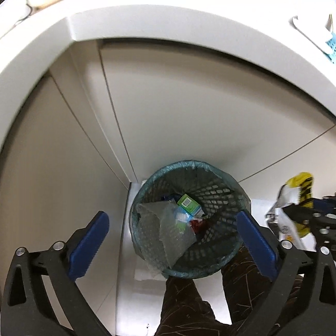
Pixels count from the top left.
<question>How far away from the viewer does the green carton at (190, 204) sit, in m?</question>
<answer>Roughly 0.547 m from the viewpoint.</answer>
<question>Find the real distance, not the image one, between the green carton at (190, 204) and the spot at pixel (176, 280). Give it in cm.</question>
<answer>Around 35.0 cm.</answer>
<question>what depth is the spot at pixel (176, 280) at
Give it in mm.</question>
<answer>It's about 550 mm away.</answer>
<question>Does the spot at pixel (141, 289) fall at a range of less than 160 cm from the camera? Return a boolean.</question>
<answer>true</answer>
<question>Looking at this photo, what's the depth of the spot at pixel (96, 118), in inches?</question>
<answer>The camera is 10.8 in from the spot at pixel (96, 118).</answer>
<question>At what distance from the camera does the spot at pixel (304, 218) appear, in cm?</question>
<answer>Estimated at 10.2 cm.</answer>
